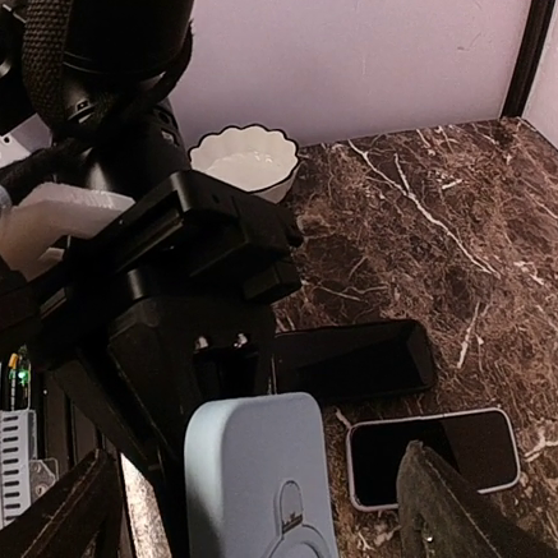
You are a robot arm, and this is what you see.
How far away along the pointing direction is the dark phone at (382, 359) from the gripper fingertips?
Still 237 mm.

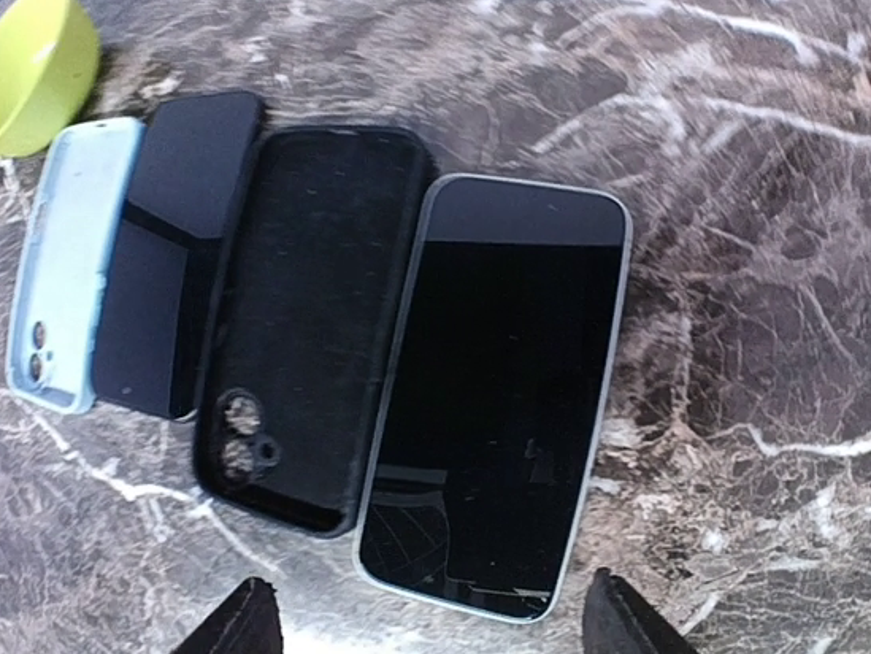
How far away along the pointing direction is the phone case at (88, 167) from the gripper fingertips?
Still 195 mm.

